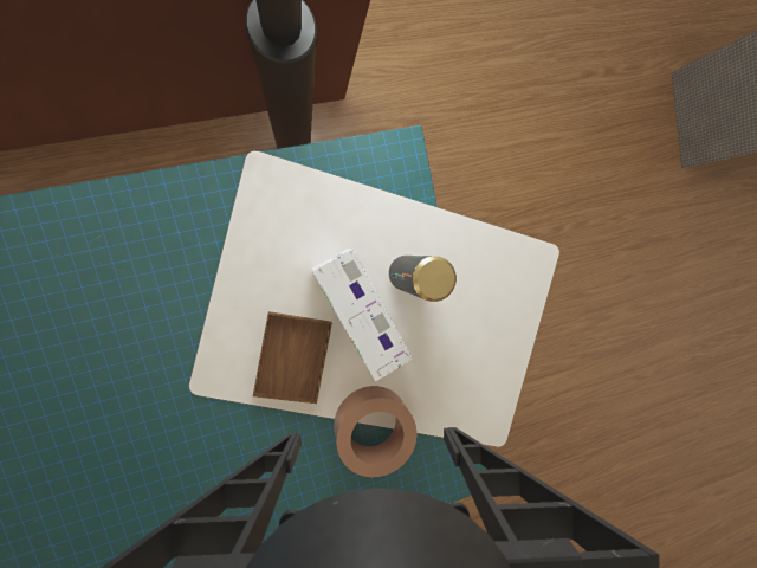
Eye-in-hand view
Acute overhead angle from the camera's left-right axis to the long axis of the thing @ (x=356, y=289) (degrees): 61
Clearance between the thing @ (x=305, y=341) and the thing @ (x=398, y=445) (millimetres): 35
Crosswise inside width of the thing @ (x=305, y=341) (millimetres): 85
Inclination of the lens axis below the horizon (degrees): 78
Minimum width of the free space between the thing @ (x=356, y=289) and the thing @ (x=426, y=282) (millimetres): 33
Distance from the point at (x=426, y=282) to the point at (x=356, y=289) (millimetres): 97
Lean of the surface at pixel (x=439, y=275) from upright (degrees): 90
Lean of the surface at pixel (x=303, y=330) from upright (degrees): 90
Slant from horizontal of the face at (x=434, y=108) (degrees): 0
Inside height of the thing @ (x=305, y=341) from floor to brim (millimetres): 11
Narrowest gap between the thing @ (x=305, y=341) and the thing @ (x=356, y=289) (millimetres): 12
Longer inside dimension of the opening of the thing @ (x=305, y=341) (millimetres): 115
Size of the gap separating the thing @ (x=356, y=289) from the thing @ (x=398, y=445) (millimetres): 31
